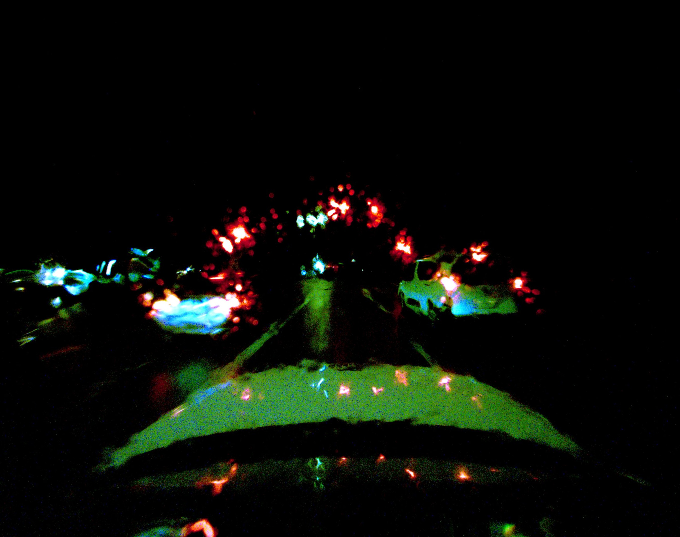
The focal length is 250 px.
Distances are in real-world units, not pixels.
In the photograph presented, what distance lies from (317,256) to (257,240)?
28.6 m

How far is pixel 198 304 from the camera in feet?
16.7

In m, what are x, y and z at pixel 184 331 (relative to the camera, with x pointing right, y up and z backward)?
(-3.13, -1.23, -4.95)

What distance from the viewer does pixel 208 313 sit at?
16.7 ft

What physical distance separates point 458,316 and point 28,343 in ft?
18.7

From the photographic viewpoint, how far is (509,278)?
5.26 m

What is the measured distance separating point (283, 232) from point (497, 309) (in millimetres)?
30849

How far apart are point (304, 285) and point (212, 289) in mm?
28359

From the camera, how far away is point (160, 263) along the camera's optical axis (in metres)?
46.3

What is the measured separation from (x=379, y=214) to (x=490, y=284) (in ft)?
56.3

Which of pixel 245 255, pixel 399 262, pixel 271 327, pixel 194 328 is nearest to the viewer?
pixel 194 328

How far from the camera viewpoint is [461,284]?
5.21 metres

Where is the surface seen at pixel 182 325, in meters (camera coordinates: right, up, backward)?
(-3.18, -1.14, -4.98)

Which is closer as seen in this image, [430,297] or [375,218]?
[430,297]

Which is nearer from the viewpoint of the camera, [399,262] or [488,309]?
[488,309]

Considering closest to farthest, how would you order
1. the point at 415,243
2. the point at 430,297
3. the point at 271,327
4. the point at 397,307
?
the point at 430,297, the point at 271,327, the point at 397,307, the point at 415,243

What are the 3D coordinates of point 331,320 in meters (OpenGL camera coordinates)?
(-0.38, -1.54, -7.37)

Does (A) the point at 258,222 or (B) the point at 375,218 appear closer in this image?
(A) the point at 258,222

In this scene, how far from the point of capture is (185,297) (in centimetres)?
508

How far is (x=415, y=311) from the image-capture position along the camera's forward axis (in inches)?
277

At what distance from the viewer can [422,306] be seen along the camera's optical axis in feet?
21.6

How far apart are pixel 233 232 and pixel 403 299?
93.4 ft

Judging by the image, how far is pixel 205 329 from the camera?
5.01m
